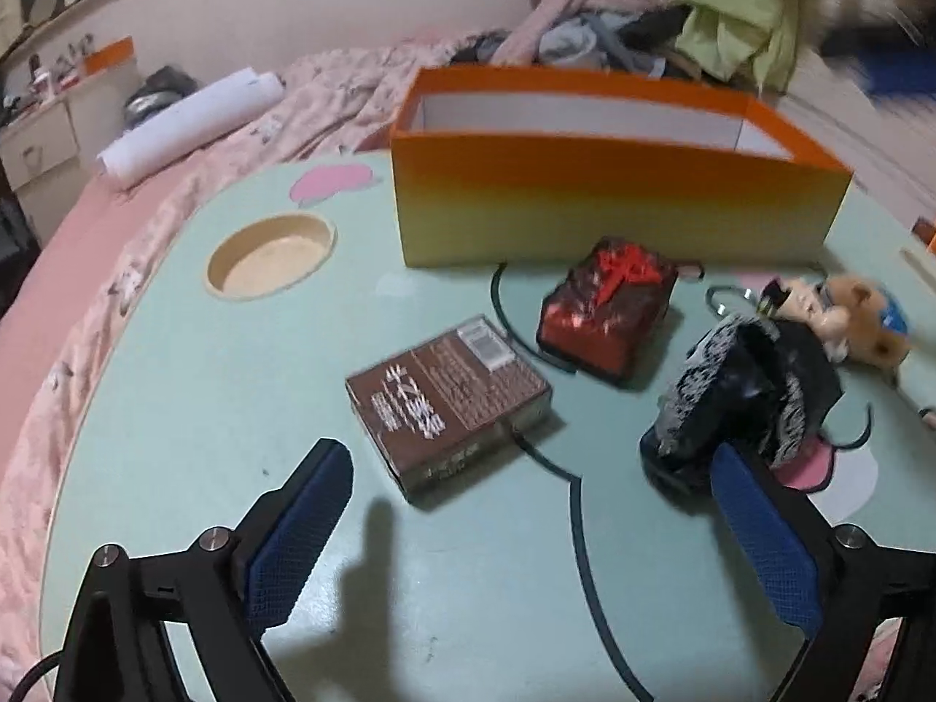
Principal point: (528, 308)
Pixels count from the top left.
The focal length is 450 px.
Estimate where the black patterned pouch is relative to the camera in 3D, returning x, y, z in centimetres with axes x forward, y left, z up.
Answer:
(11.1, -5.5, -2.4)
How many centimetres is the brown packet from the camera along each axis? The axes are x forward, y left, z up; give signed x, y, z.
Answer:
(13.0, 2.4, -2.6)
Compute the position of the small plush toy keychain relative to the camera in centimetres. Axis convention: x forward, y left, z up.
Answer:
(16.6, -14.6, 0.0)
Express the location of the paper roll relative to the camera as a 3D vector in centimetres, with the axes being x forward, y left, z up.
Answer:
(75.8, 80.6, 44.5)
